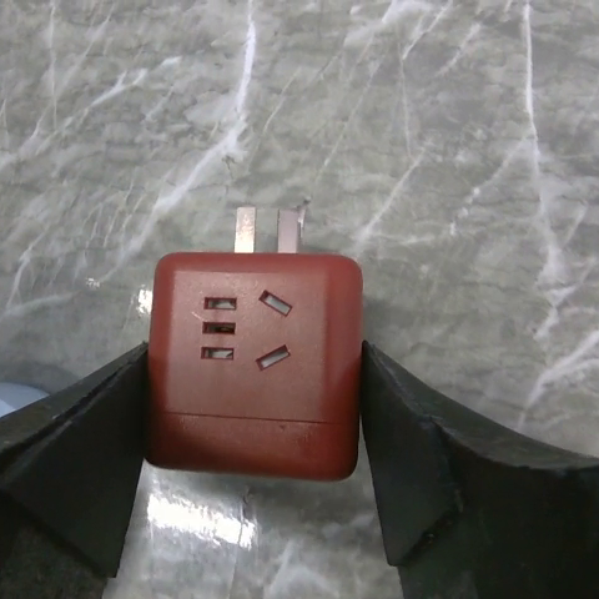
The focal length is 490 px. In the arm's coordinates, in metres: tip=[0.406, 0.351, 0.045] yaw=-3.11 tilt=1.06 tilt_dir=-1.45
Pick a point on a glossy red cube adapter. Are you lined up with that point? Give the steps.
Glossy red cube adapter: at (256, 340)
Where the gripper would land if lowered straight down: (254, 358)
Gap right in the picture ≈ 0.005 m
Gap up in the picture ≈ 0.003 m
Picture right, in the arm's axes = (cos(yaw), sin(yaw)) = (cos(-3.11), sin(-3.11)) = (-1.000, -0.032)
Picture up, in the arm's axes = (-sin(yaw), cos(yaw)) = (0.032, -1.000)
Move = gap right × picture right + gap up × picture up = 0.005 × (-1.000, -0.032) + 0.003 × (0.032, -1.000) = (-0.005, -0.003) m
Goal = tip + move = (0.406, 0.351) + (-0.005, -0.003) = (0.401, 0.348) m
Length of the move = √((-0.005)² + (-0.003)²) = 0.006 m
Lined up (within 0.02 m)? 0.006 < 0.02, so yes
